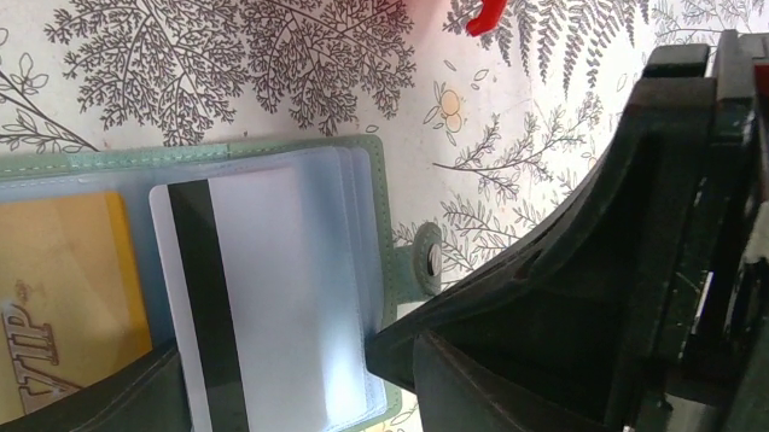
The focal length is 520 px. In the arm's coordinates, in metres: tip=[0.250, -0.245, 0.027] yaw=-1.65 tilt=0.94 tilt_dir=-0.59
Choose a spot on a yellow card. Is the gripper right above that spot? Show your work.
Yellow card: at (6, 297)
Spot straight below the gripper: (289, 334)
Offset right in the picture: about -0.073 m
Offset up in the picture: about 0.015 m
Picture right, in the arm's axes = (cos(yaw), sin(yaw)) = (cos(-1.65), sin(-1.65)) = (-0.079, -0.997)
Picture up, in the arm's axes = (-sin(yaw), cos(yaw)) = (0.997, -0.079)
Move = offset right * picture right + offset up * picture up = -0.073 * (-0.079, -0.997) + 0.015 * (0.997, -0.079) = (0.021, 0.072) m
New position = tip + move = (0.250, -0.245) + (0.021, 0.072) = (0.271, -0.173) m
Length of the move = sqrt(0.021^2 + 0.072^2) = 0.075 m
Lined up (within 0.02 m)? 0.075 >= 0.02, so no
